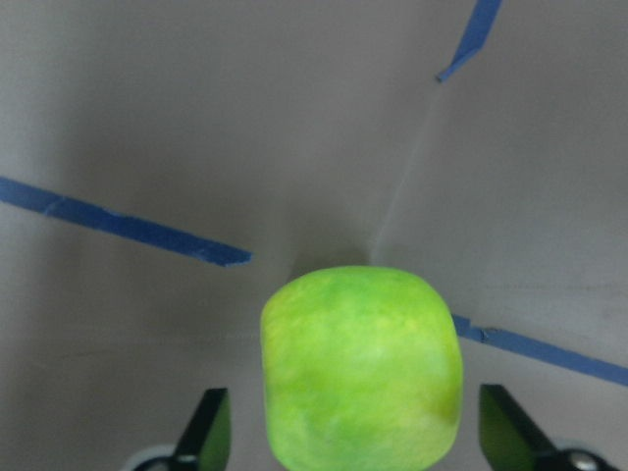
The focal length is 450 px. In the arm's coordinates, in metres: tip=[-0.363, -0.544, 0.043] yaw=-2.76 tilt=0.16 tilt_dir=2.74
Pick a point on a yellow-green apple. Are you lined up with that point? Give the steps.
Yellow-green apple: pixel (361, 383)
Going straight down, the gripper lands at: (351, 400)
Gap right in the image ≈ 0.001 m
Gap up in the image ≈ 0.014 m
Image right, in the arm's axes = (cos(yaw), sin(yaw)) = (cos(-2.76), sin(-2.76)) = (-0.928, -0.372)
Image up, in the arm's axes = (-sin(yaw), cos(yaw)) = (0.372, -0.928)
Move = gap right × image right + gap up × image up = 0.001 × (-0.928, -0.372) + 0.014 × (0.372, -0.928) = (0.004, -0.013) m
Target = tip + move = (-0.363, -0.544) + (0.004, -0.013) = (-0.359, -0.557) m
Length of the move = √(0.004² + (-0.013)²) = 0.014 m
Lined up (within 0.02 m)? 0.014 < 0.02, so yes
